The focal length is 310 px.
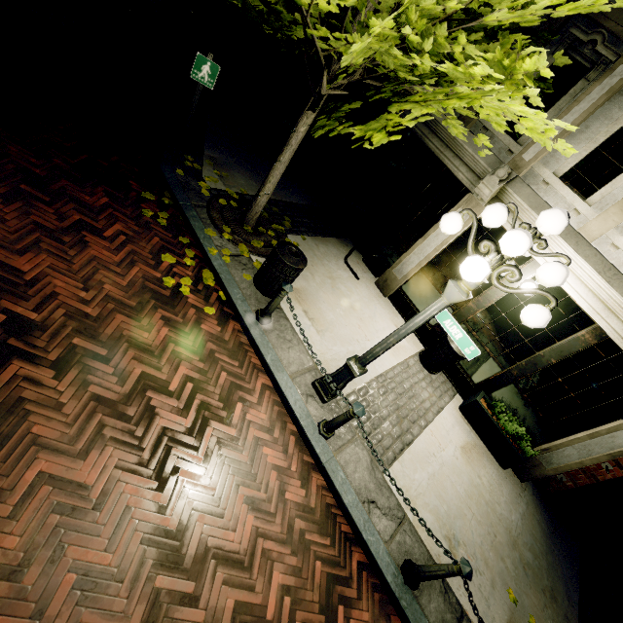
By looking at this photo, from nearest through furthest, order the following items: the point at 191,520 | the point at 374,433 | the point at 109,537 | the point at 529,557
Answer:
the point at 109,537
the point at 191,520
the point at 374,433
the point at 529,557

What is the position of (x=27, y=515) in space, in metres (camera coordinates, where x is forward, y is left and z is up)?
(2.51, 2.29, -1.64)

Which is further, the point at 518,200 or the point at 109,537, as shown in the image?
the point at 518,200

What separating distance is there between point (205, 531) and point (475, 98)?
4.62m

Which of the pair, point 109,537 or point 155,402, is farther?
point 155,402

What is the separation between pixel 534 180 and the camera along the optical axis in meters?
5.96

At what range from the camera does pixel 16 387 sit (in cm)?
294

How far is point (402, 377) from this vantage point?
6457mm

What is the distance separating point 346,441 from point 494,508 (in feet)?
11.2

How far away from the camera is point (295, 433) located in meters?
4.38

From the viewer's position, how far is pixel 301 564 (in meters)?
3.44

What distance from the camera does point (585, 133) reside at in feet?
17.8

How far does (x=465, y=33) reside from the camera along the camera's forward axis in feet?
10.3

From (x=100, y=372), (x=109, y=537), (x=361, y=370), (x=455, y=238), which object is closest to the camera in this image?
(x=109, y=537)

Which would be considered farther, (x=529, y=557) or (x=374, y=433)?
(x=529, y=557)

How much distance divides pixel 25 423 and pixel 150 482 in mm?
1232

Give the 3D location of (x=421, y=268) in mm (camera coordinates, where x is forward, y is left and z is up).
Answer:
(7578, -2664, 1054)

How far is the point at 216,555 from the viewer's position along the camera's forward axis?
10.0 ft

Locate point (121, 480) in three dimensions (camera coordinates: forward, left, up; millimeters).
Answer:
(2980, 1821, -1616)

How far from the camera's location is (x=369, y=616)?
3518 mm

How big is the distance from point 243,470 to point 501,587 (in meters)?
4.40

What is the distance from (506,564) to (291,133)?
7.90m

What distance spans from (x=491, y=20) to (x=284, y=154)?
11.1 ft
